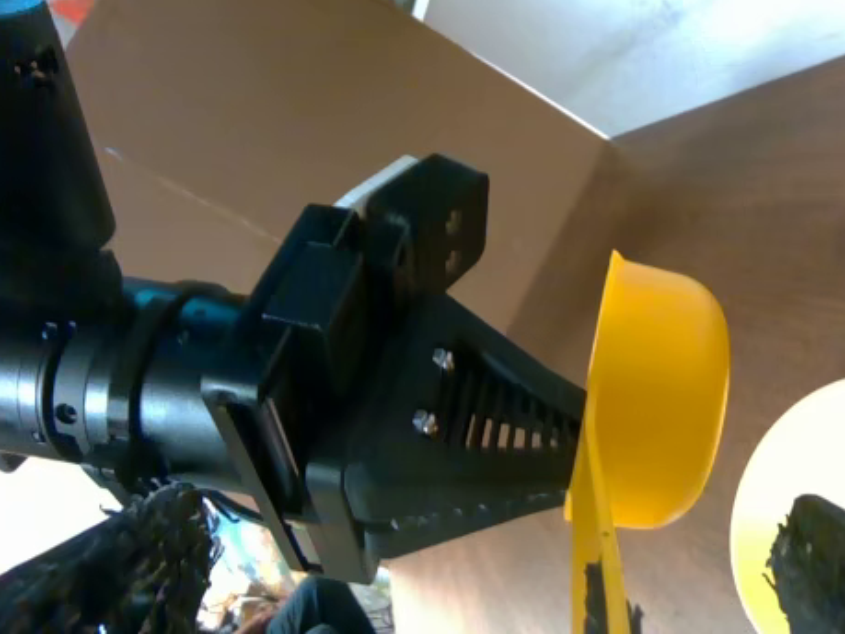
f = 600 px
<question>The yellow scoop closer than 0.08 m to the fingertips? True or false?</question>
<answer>True.</answer>
